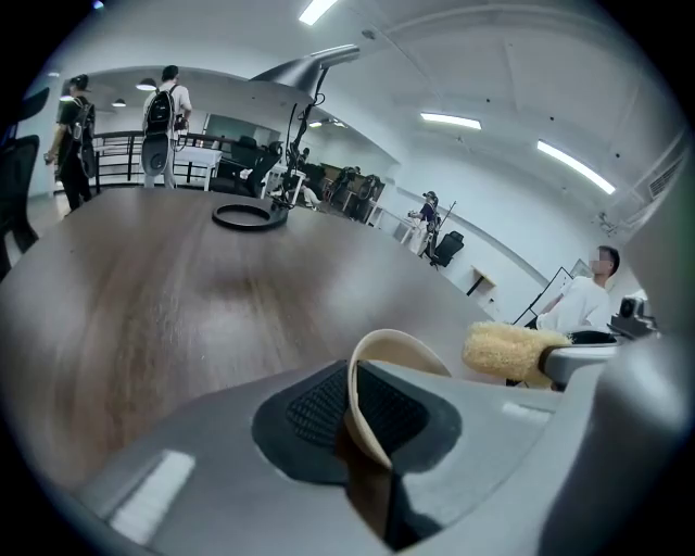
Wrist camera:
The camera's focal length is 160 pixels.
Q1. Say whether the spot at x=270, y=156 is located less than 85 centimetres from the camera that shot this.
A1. nope

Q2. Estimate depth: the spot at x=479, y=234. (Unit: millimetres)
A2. About 2855 millimetres from the camera.

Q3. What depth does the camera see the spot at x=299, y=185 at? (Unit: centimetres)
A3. About 317.6 centimetres from the camera.

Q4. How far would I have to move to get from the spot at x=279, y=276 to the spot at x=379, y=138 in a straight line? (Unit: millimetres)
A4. I'd say 4686 millimetres.

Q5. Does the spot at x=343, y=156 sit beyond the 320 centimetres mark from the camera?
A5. yep

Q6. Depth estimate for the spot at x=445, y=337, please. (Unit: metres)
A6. About 0.266 metres.

